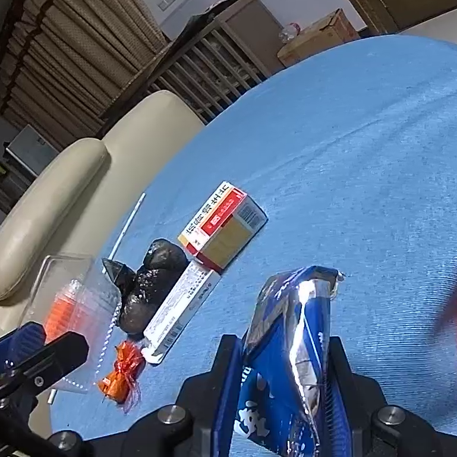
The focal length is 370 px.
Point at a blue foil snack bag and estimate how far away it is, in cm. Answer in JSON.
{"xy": [281, 405], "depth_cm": 10.5}
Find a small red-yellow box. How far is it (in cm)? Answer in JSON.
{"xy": [229, 219], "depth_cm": 36.1}
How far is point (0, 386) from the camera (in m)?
0.118
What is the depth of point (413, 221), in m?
0.249
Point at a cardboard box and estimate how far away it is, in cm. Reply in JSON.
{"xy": [331, 29], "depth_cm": 197.3}
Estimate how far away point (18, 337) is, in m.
0.185
